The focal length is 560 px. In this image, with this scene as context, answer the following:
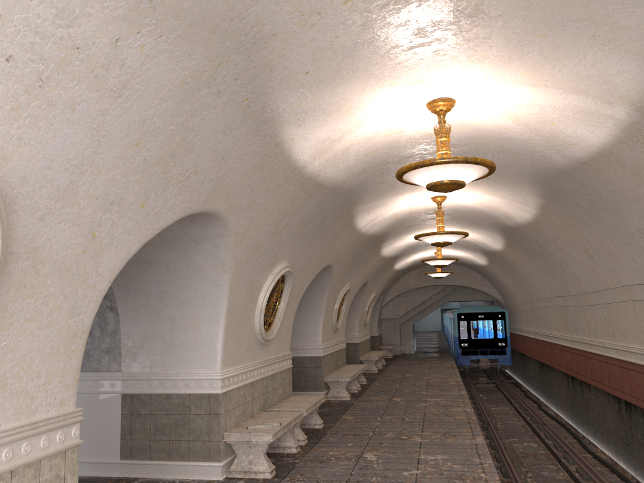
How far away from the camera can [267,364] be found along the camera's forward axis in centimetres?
837

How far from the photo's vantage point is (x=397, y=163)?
7813 mm

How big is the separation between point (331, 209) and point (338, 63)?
158 inches

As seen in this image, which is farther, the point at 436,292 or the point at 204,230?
the point at 436,292

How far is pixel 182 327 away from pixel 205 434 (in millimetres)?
1281

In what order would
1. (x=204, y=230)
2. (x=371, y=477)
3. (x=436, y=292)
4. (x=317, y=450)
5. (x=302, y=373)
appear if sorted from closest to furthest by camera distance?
(x=204, y=230), (x=371, y=477), (x=317, y=450), (x=302, y=373), (x=436, y=292)

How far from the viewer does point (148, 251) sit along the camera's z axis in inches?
249

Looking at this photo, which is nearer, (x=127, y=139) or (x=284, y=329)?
(x=127, y=139)

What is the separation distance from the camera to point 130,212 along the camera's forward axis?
13.5 feet

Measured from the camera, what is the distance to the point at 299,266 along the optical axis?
910 cm

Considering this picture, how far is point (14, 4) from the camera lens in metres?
2.42

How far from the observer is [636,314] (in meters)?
8.47

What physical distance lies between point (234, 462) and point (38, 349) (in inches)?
144

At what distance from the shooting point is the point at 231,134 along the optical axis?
4595mm

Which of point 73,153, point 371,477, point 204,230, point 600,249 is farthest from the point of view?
point 600,249

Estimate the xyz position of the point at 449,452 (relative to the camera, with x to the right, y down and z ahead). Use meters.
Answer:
(1.69, 2.80, 7.40)

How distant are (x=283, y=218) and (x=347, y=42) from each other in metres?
3.15

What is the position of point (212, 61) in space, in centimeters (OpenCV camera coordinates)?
(-72, -118, 367)

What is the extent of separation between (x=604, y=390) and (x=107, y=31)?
10.8 meters

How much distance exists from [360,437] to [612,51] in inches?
250

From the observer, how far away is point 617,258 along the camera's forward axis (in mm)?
8251

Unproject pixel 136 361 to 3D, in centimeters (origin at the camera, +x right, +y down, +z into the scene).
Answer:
(-228, 147, 685)

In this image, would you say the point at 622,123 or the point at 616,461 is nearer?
the point at 622,123
